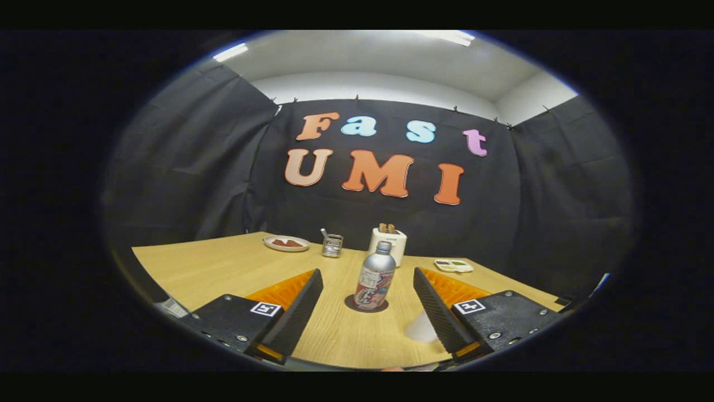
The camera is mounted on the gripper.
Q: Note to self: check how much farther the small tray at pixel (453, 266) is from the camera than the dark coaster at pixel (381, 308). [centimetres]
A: 32.3
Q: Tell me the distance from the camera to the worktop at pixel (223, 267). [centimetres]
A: 35.7
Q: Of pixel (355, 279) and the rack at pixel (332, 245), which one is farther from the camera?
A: rack at pixel (332, 245)
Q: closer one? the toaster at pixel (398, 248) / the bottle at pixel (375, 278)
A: bottle
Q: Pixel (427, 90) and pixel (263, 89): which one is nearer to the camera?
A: pixel (427, 90)
